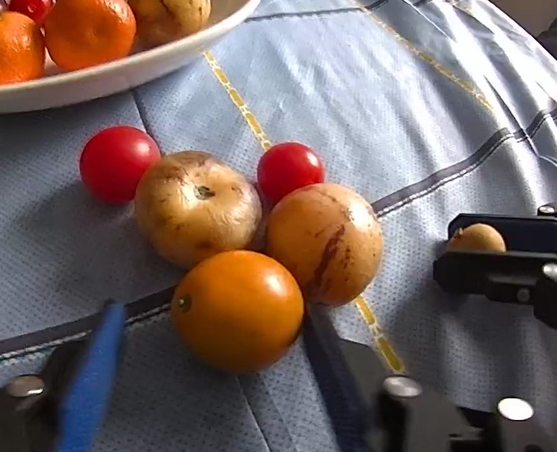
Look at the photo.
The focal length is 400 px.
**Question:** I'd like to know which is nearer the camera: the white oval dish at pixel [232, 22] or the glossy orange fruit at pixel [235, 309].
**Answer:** The glossy orange fruit

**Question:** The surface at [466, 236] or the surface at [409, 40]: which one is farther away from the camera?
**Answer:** The surface at [409, 40]

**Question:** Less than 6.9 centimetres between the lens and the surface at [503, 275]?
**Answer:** No

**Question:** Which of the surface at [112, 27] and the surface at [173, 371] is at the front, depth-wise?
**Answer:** The surface at [173, 371]

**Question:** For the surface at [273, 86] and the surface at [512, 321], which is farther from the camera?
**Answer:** The surface at [273, 86]

